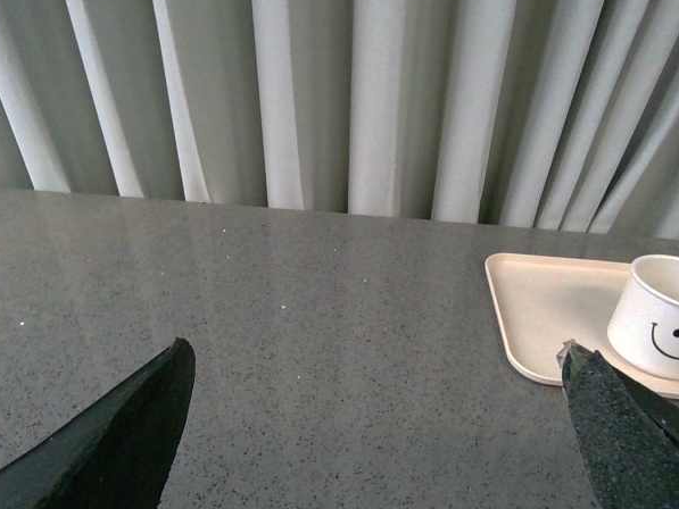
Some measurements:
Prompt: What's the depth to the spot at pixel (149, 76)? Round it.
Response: 66 cm or so.

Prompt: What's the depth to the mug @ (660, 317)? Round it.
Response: 40 cm or so.

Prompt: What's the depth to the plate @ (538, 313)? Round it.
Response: 51 cm or so.

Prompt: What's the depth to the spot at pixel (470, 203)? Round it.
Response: 70 cm or so.

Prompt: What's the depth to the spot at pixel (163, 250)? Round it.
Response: 62 cm or so.

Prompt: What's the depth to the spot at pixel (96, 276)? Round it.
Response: 56 cm or so.

